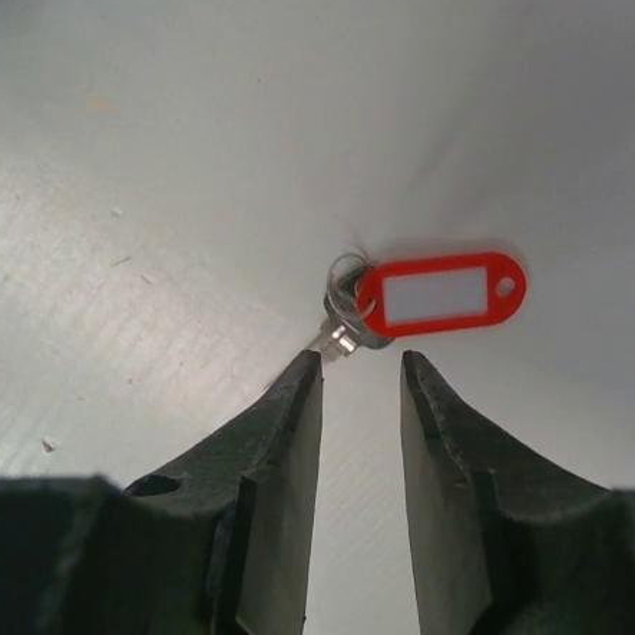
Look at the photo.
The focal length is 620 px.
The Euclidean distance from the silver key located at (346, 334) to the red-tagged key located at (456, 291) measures 0.034 meters.
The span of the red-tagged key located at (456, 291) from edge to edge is 0.021 meters.
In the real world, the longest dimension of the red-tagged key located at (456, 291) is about 0.049 meters.
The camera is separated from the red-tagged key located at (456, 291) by 0.177 meters.
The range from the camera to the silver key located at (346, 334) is 0.179 meters.
